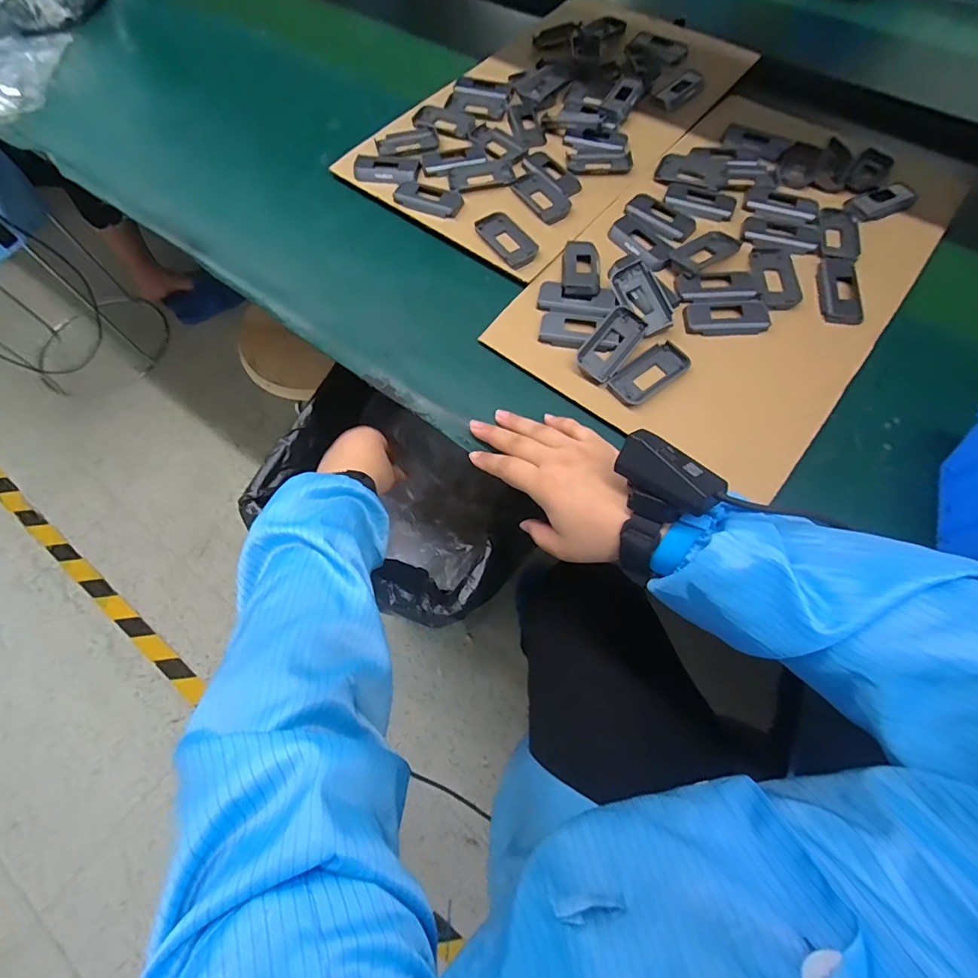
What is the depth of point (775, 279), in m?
0.460
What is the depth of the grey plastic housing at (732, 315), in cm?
44.5
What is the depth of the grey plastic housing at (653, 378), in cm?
42.9
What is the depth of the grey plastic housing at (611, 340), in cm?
43.7
